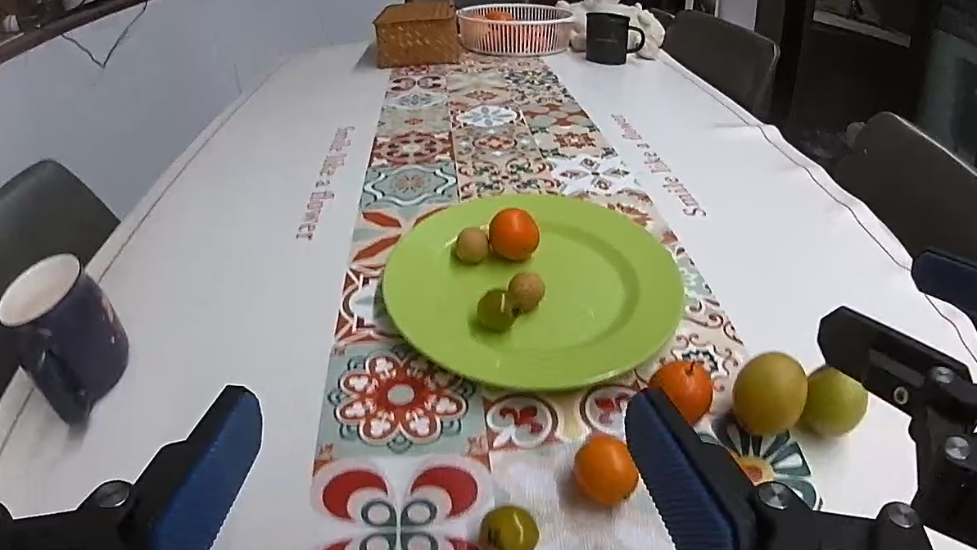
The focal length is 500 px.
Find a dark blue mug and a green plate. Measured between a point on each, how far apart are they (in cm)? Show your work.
Dark blue mug: pixel (73, 347), depth ≈ 27.1 cm
Green plate: pixel (614, 295), depth ≈ 35.7 cm
Difference across the image ≈ 38.0 cm
Depth difference = 35.7 − 27.1 = 8.6 cm
Total distance = √(difference across the image² + depth difference²) = √(38.0² + 8.6²) = 39.0 cm
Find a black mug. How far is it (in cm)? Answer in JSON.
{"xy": [605, 29], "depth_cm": 86.7}
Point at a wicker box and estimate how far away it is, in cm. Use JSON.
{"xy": [414, 33], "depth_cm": 88.8}
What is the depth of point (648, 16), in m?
0.97
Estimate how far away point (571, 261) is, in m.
0.40
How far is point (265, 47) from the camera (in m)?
1.89
